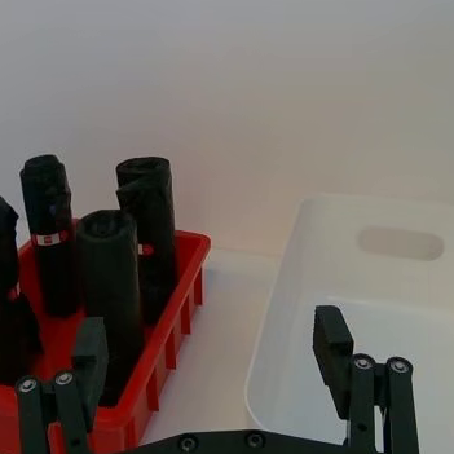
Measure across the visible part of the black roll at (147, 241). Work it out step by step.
Real size: about 15.7 cm
Opposite edges: (142, 158), (152, 323)
Size in the image = sqrt((152 - 142)^2 + (323 - 158)^2) = 165 px
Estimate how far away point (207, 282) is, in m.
0.563
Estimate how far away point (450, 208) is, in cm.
46.2
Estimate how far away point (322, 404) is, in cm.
39.7
